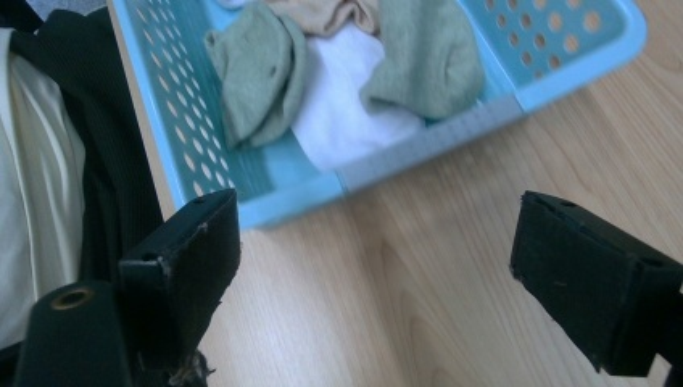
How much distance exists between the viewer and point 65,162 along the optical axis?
24.0 cm

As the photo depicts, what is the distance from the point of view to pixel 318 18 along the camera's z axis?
0.219 meters

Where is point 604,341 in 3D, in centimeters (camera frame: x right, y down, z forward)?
(5.1, 2.8, 6.7)

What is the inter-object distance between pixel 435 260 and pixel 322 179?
105 mm

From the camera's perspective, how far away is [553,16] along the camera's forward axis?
0.594ft

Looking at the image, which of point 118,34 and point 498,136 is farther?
point 118,34

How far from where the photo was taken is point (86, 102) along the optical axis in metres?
0.263

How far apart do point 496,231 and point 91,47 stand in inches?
13.33

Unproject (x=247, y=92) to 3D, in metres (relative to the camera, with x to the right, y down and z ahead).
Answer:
(-0.055, -0.060, 0.207)

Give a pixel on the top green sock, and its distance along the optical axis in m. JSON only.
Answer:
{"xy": [260, 71], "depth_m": 0.205}

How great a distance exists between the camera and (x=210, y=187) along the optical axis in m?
0.172

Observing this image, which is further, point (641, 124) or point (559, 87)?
point (641, 124)

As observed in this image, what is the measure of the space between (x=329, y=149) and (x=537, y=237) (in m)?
0.135

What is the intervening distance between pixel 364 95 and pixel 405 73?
0.081ft

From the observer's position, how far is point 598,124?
22.1cm

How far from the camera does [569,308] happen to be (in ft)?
0.250

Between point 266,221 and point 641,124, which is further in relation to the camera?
point 641,124

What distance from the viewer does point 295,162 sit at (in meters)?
0.227
